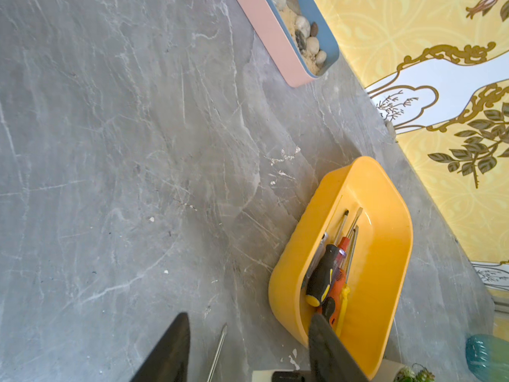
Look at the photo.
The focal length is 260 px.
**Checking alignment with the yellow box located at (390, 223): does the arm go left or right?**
Going by the photo, right.

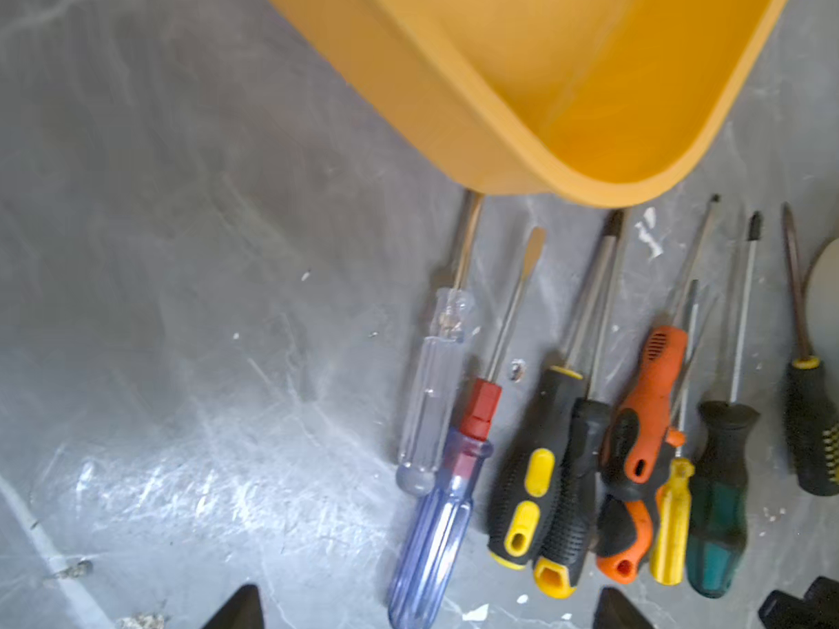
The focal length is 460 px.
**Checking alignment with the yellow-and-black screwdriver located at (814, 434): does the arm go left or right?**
Going by the photo, right.

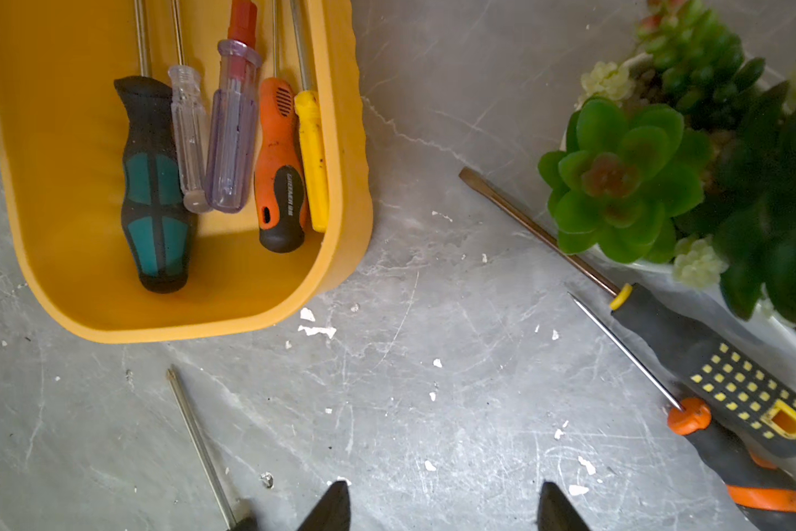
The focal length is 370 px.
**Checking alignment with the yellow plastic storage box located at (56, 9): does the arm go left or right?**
Going by the photo, left.

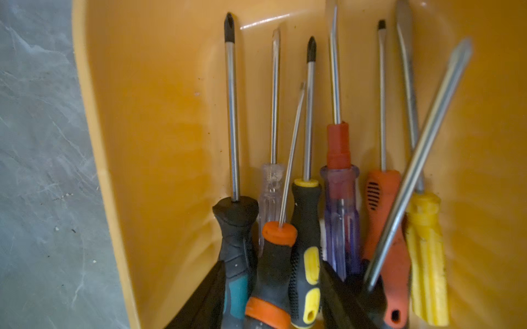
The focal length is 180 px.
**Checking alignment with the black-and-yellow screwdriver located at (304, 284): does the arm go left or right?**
Going by the photo, right.

